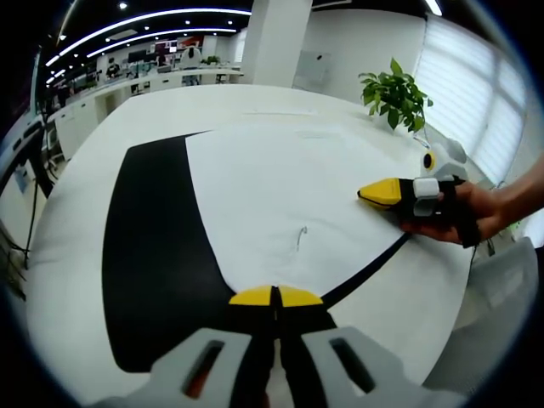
> depth check: the spot at (220, 143) vs the potted plant at (395, 94), which is farther
the potted plant at (395, 94)
> depth check: the spot at (203, 79) vs the black cover at (154, 256), which is farther
the spot at (203, 79)
> depth check: the spot at (121, 191) vs the spot at (342, 77), which is farther
the spot at (342, 77)
> depth check: the spot at (279, 252) vs the spot at (199, 157), which is farther
the spot at (199, 157)
